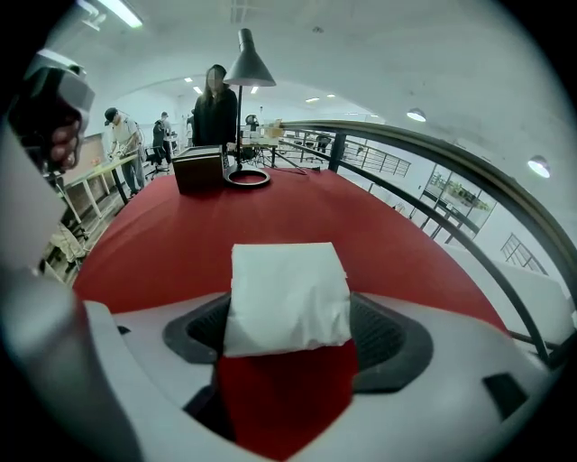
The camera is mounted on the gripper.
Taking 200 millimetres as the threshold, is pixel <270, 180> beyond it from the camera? yes
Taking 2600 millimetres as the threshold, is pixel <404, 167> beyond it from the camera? yes
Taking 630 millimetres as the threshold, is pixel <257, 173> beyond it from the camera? no
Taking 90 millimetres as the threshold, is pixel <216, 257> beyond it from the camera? yes
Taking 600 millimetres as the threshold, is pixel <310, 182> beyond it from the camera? no
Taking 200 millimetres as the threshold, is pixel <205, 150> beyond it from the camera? yes
